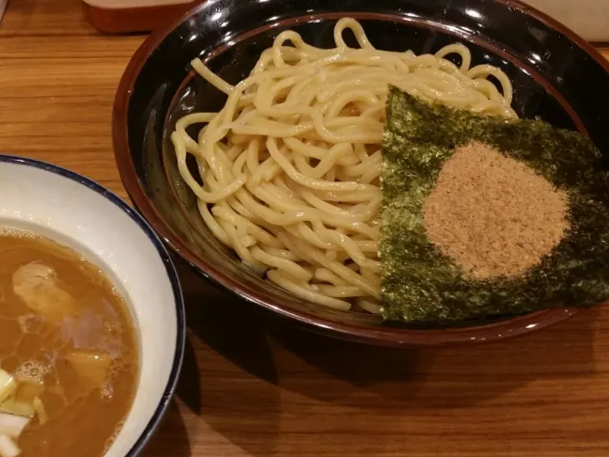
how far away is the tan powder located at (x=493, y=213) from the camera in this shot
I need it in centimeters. approximately 35.5 centimeters
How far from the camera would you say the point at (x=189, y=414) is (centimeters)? approximately 36.0 centimeters
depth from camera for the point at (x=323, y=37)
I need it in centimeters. approximately 45.3 centimeters
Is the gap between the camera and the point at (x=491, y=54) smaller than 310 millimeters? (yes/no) no
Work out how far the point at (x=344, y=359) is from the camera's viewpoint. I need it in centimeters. approximately 37.5 centimeters
